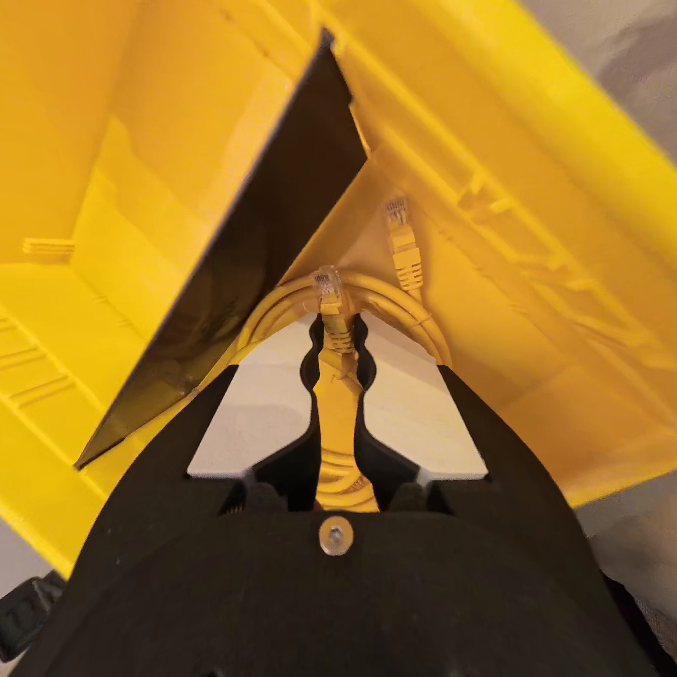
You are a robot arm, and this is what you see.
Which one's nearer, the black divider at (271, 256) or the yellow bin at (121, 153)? black divider
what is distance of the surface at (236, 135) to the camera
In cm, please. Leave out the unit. 14.3
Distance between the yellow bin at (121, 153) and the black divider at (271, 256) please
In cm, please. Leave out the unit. 13.1
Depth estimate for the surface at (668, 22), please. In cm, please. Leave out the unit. 9.5
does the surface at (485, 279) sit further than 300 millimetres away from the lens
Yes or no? No
